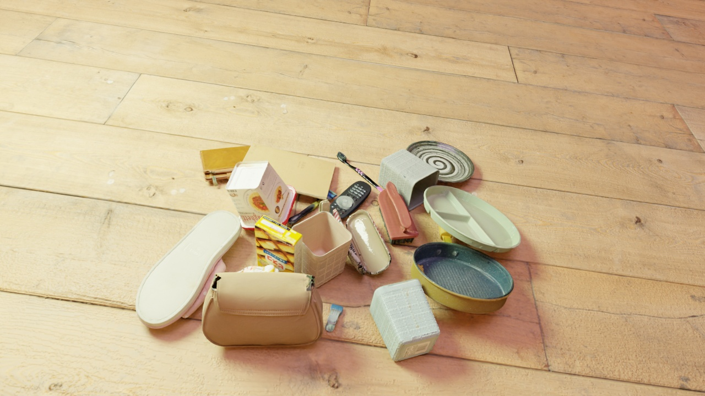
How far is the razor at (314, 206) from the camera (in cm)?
112.3
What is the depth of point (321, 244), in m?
0.939
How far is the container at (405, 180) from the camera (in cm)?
118.2
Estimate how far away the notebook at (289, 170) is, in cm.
117.7
